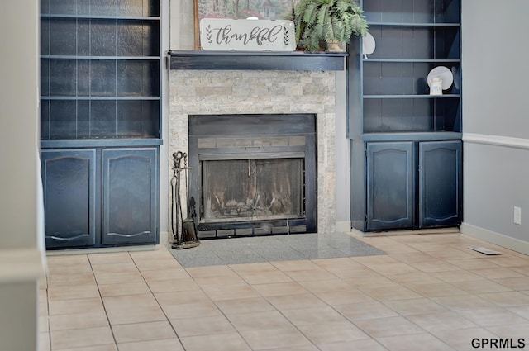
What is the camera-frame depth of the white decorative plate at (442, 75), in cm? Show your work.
Edge pixels: (426, 78), (453, 78)
Actual span across the view ≈ 25.3 cm
Span in the image = 453 − 426 = 27 px
Focal length ≈ 740 px
Depth = focal length × actual span ÷ span in the image = 740 × 25.3 ÷ 27 = 693.4 cm
